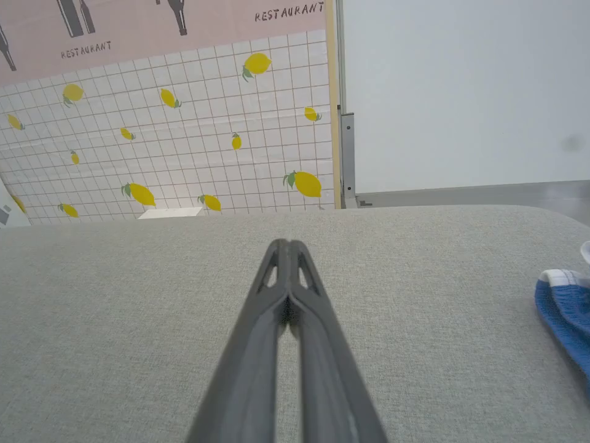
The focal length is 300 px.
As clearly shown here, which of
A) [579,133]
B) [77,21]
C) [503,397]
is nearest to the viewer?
[503,397]

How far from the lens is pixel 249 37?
0.773 metres

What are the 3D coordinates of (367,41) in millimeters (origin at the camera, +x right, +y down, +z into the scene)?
(214, -536, 908)

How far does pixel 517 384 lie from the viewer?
200mm

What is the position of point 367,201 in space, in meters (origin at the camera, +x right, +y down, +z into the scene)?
(0.269, -0.075, 1.163)

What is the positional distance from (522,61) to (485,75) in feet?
0.333

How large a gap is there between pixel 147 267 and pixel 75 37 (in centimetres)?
85.6

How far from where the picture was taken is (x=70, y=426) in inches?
7.84

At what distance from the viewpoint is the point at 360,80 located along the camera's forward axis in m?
0.962

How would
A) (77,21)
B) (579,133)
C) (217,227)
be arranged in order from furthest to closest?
(579,133) → (77,21) → (217,227)

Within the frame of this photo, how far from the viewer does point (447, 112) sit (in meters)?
0.984

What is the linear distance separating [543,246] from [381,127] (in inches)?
30.51

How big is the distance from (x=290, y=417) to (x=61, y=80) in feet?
3.686

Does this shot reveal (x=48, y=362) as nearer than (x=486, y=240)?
Yes

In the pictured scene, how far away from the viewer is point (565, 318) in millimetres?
215

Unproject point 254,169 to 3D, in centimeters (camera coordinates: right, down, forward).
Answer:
(-12.9, -16.3, 94.6)

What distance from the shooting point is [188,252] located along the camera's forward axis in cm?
37.6

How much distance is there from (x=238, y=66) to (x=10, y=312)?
740 millimetres

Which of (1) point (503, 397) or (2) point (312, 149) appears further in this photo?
(2) point (312, 149)

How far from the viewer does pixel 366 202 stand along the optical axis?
3.814 ft

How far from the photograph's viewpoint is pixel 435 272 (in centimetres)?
30.1

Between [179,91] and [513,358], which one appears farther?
[179,91]

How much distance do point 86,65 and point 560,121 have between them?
4.748 ft
